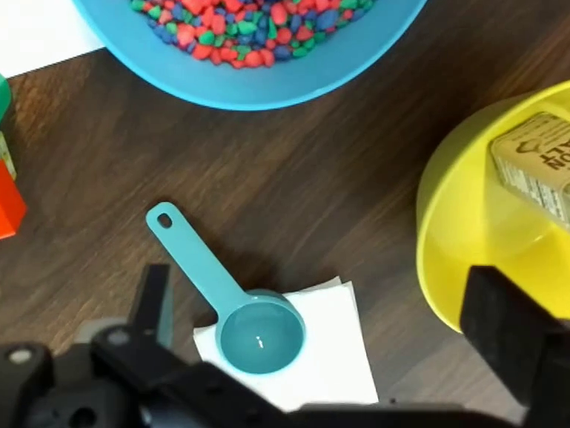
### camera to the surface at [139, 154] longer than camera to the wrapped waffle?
not in this picture

### In this image, is the surface at [187, 203] over 79 centimetres away from the camera?
no

### Where in the image can you see a blue ladle?
[261, 337]

### Determine whether the surface at [496, 44] or the surface at [505, 311] is closer to the camera.
the surface at [505, 311]

